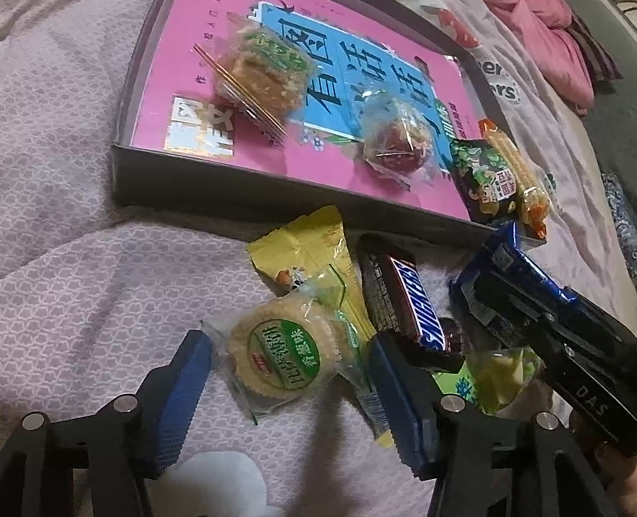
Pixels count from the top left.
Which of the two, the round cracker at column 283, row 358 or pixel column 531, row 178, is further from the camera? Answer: pixel column 531, row 178
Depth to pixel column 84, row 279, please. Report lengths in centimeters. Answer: 9
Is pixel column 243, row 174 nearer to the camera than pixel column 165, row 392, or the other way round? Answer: pixel column 165, row 392
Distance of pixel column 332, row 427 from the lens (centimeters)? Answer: 13
